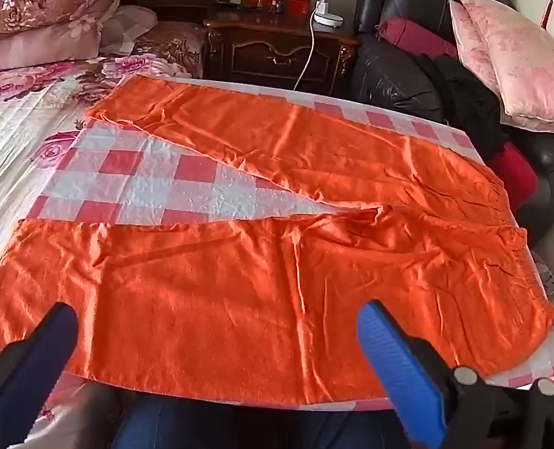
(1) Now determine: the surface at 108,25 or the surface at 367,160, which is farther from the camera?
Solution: The surface at 108,25.
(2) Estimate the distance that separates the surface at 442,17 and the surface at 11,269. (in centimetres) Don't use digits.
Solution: One hundred forty-nine centimetres.
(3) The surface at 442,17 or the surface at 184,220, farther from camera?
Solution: The surface at 442,17.
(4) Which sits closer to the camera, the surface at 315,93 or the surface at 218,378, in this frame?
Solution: The surface at 218,378.
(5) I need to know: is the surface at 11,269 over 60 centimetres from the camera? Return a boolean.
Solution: False
